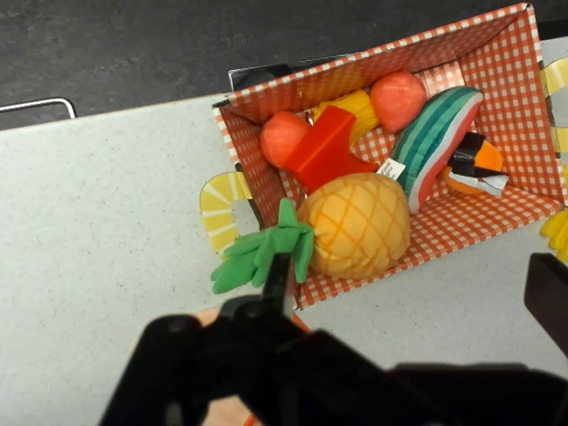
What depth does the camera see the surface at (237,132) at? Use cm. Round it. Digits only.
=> 35
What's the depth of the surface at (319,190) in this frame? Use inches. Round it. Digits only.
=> 13
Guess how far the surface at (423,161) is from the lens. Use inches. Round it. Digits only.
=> 15
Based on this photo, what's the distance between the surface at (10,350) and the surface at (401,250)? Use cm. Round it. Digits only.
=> 39
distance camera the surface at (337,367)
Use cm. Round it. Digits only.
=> 9
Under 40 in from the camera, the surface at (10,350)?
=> yep
